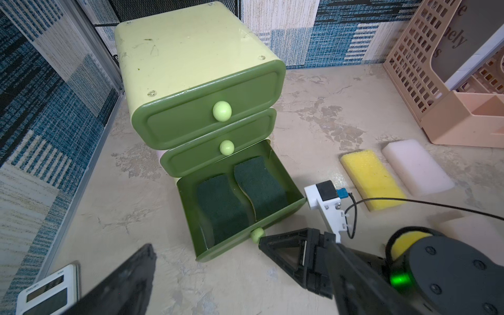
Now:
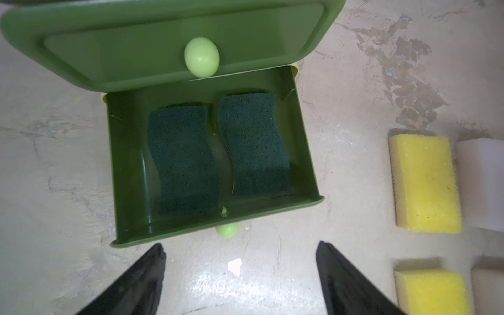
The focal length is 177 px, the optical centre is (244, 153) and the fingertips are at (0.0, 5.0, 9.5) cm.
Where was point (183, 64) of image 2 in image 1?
[219, 152]
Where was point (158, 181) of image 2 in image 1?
[209, 225]
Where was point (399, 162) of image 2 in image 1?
[350, 171]
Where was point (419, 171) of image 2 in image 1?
[364, 172]
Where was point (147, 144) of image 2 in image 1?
[198, 204]
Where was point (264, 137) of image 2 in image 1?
[264, 179]
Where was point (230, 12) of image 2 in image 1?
[235, 129]
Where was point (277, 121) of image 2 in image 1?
[269, 169]
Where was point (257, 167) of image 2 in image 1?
[266, 197]
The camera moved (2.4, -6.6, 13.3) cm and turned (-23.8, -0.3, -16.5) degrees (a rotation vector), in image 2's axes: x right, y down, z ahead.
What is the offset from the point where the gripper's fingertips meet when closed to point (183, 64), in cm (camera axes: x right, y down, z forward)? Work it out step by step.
Match in image 1: (219, 152)
Lens distortion: small
Corrected for the turn = (219, 152) rotated by (23.8, 0.3, 16.5) degrees = (230, 67)
Shift in x = 230 - 183 = 47 px
Pixels from centre = 230 - 244 = -14 px
Depth = (focal length · move right - pixels from centre · move ahead) / shift = (177 · 2.4 - (-14) · 13.3) / 47 = (424.8 - (-186.2)) / 47 = 611 / 47 = 13.0 cm
Right of the camera ≈ -4.4 cm
Down from the camera ≈ -6.1 cm
Offset = (right, down, depth) - fingertips = (-4.4, -6.1, 13.0) - (0.0, 5.0, 9.5) = (-4.4, -11.1, 3.5) cm
Is that point where the fingertips would close? no
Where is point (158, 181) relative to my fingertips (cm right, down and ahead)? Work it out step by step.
Match in image 1: (209, 225)
Lens distortion: small
Corrected for the turn = (209, 225) rotated by (23.8, 0.3, 16.5) degrees = (205, 137)
Shift in x = 205 - 158 = 47 px
Pixels from centre = 205 - 244 = -39 px
Depth = (focal length · move right - pixels from centre · move ahead) / shift = (177 · 2.4 - (-39) · 13.3) / 47 = (424.8 - (-518.7)) / 47 = 943.5 / 47 = 20.1 cm
Right of the camera ≈ -9.8 cm
Down from the camera ≈ 3.0 cm
Offset = (right, down, depth) - fingertips = (-9.8, 3.0, 20.1) - (0.0, 5.0, 9.5) = (-9.8, -2.0, 10.6) cm
Is that point where the fingertips would close? no
